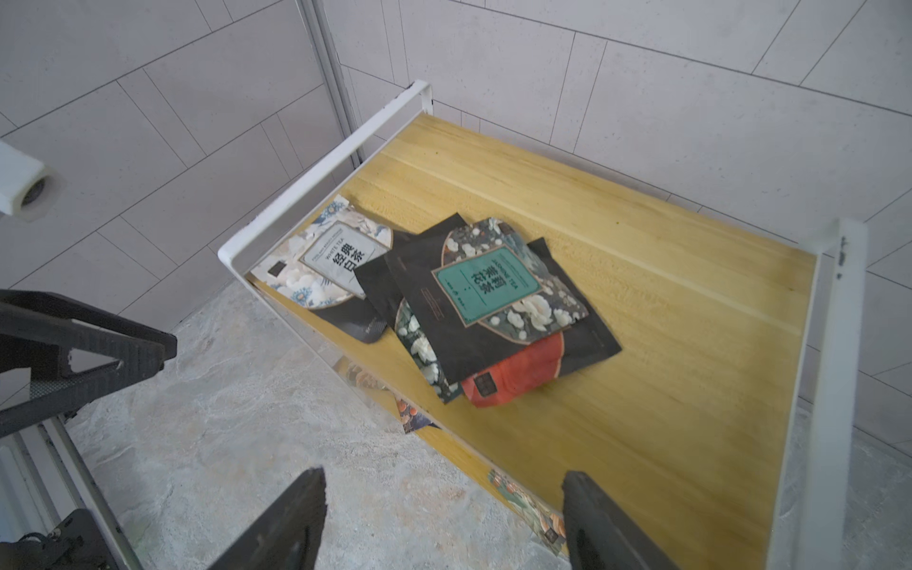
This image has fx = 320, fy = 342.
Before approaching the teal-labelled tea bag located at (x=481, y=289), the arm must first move 19mm to the right and 18mm up.
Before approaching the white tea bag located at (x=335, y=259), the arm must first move 68mm to the left and 21mm up.
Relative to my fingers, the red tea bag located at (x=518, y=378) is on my right.
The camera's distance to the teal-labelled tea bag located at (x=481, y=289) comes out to 170mm.
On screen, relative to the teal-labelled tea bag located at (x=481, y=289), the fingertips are lower.
